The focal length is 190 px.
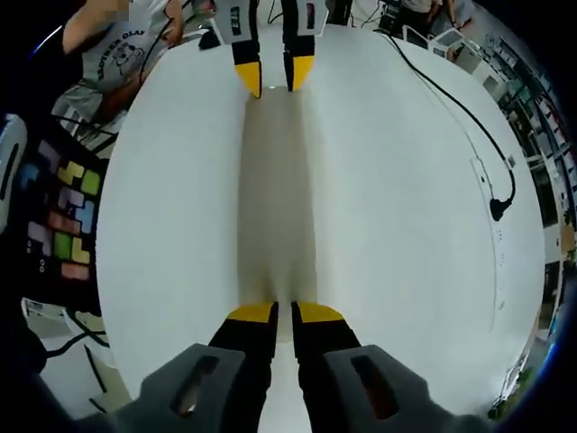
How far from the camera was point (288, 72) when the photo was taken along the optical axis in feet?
0.502

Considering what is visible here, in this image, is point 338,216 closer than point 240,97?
Yes

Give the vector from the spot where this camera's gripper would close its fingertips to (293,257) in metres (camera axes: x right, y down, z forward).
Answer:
(-0.005, -0.024, 0.013)

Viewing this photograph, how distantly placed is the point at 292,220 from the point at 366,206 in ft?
0.240

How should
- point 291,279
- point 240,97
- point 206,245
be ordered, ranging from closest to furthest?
point 291,279
point 206,245
point 240,97

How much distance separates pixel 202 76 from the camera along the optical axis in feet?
0.732

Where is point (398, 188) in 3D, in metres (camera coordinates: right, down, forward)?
(0.117, -0.028, 0.170)

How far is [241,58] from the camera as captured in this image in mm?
114

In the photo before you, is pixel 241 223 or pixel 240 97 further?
pixel 240 97

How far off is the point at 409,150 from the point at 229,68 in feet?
0.942

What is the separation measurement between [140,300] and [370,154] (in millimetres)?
291

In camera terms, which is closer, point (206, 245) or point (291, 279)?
point (291, 279)

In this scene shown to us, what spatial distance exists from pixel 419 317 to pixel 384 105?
261 millimetres

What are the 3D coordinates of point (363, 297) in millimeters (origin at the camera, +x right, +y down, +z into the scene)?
(68, 71, 146)

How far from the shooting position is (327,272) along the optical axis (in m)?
0.152

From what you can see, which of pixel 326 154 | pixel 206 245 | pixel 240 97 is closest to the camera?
pixel 206 245

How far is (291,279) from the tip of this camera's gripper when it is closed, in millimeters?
14

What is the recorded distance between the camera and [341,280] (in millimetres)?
150

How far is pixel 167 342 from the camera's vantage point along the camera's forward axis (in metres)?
0.133

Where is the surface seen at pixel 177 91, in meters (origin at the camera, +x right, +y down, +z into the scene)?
(-0.170, -0.196, 0.216)

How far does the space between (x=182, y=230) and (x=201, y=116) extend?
14.1 cm

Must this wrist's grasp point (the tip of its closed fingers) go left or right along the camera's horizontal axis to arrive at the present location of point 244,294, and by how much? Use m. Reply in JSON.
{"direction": "left", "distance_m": 0.044}

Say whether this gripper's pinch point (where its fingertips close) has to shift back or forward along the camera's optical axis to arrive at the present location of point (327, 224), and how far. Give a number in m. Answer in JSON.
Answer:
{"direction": "forward", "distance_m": 0.034}

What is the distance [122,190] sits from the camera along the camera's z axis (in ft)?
0.573

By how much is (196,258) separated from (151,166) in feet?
0.419

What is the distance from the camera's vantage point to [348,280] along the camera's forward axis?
150 millimetres

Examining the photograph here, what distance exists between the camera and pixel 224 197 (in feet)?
0.556
